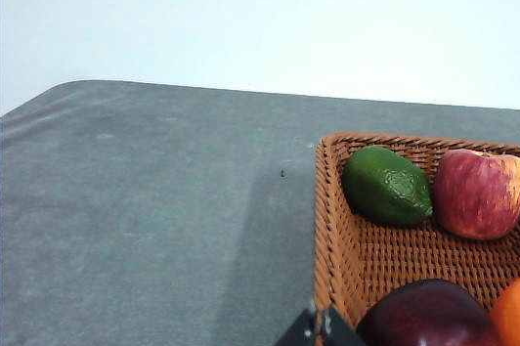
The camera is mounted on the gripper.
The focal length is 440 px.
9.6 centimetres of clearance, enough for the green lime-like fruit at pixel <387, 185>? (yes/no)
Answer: Yes.
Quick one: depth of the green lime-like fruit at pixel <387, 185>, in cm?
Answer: ~34.9 centimetres.
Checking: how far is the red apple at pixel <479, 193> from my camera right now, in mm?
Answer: ~330 millimetres.
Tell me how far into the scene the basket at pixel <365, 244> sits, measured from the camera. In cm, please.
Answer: ~35.0 centimetres.
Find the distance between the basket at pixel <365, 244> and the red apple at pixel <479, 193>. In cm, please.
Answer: ~9.4 centimetres.
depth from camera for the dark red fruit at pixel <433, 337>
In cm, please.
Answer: ~19.9 centimetres.
